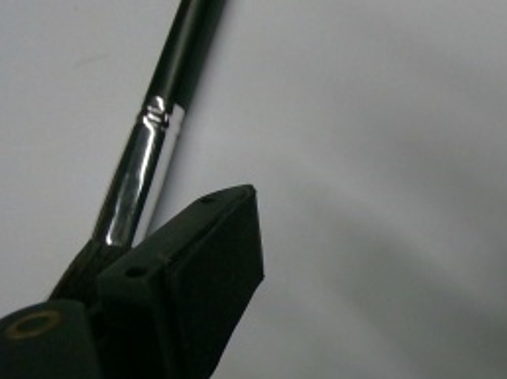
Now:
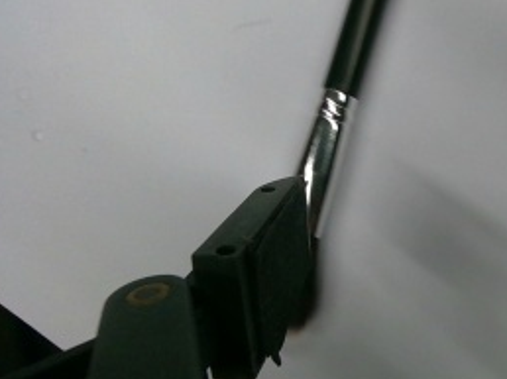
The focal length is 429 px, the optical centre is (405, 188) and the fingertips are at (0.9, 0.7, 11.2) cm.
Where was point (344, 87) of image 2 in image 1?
[166, 93]
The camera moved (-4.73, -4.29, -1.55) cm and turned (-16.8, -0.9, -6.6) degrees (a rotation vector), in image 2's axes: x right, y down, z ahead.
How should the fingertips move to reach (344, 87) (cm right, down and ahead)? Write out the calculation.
Match in image 1: (166, 93)
Lens distortion: small
With the camera's turn undone = (166, 93) rotated by (16.8, 0.9, 6.6) degrees = (166, -82)
Parallax in x = 166 − 344 = -178 px
Pixels from centre = 166 − 405 = -239 px
Depth = (focal length × move right − pixels from centre × move ahead) / parallax = (429 × (-4.73) − (-239) × (-1.55)) / (-178) = (-2029.17 − 370.45) / (-178) = -2399.62 / (-178) = 13.5 cm
Right of the camera = (x − centre x) × depth / focal length = (344 − 405) × 13.5 / 429 = -1.9 cm
Down from the camera = (y − centre y) × depth / focal length = (87 − 188) × 13.5 / 429 = -3.2 cm
From the fingertips = (right, down, depth) − fingertips = (-1.9, -3.2, 13.5) − (0.9, 0.7, 11.2) = (-2.8, -3.9, 2.3) cm
If I closed now, would that point be between the fingertips? no
